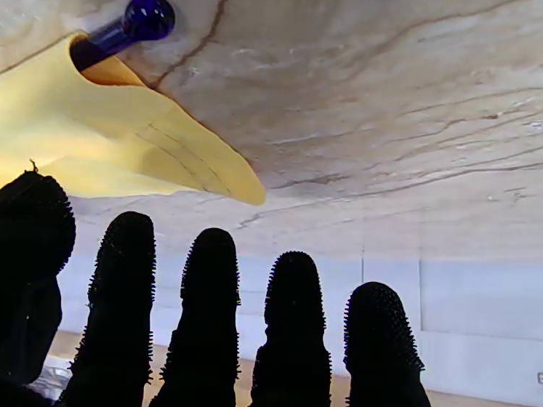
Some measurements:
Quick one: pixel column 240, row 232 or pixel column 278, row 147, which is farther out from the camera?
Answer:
pixel column 240, row 232
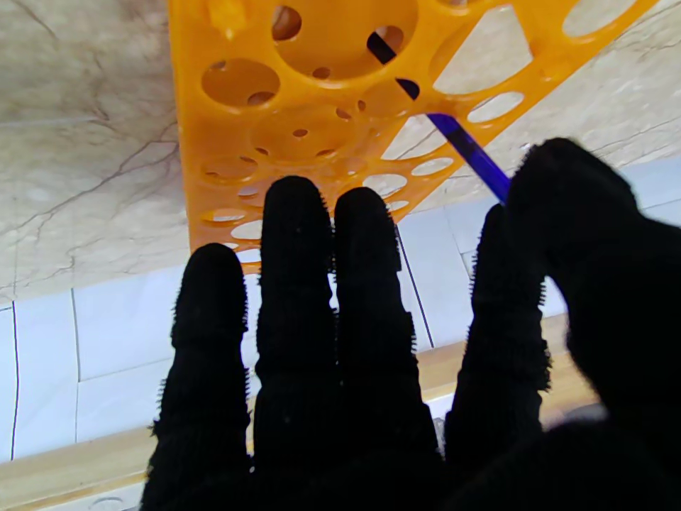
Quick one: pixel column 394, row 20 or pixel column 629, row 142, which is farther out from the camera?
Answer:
pixel column 629, row 142
